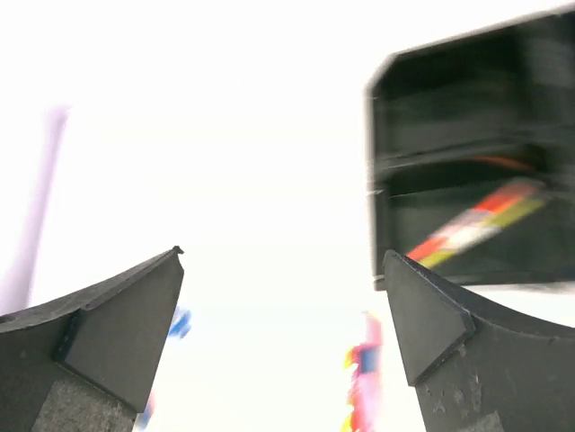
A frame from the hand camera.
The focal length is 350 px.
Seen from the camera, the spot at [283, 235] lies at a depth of 18.1 inches.
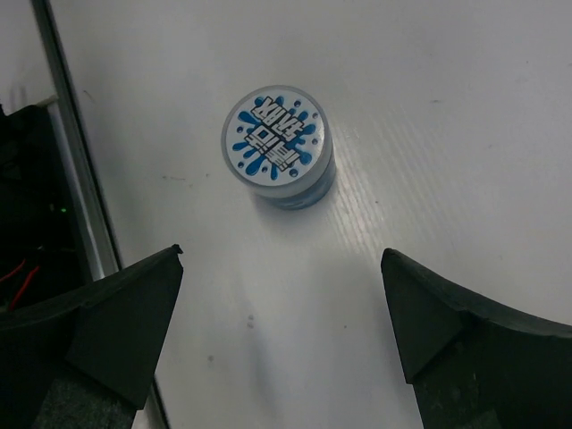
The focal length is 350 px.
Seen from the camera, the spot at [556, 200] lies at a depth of 9.3 inches.
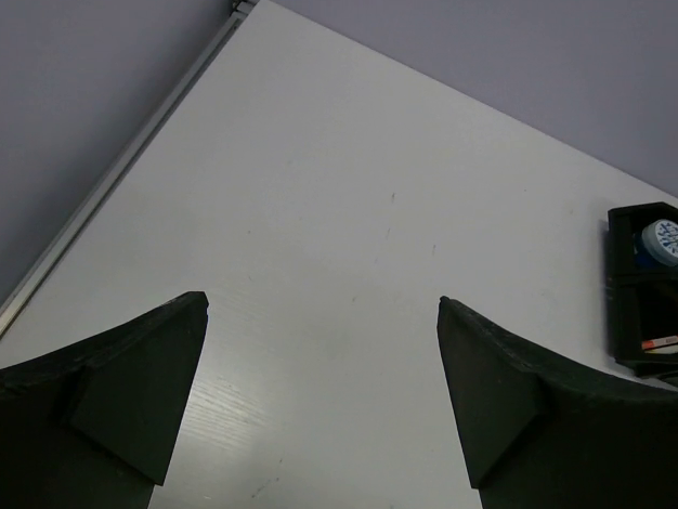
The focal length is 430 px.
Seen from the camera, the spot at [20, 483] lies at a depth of 2.6 inches.
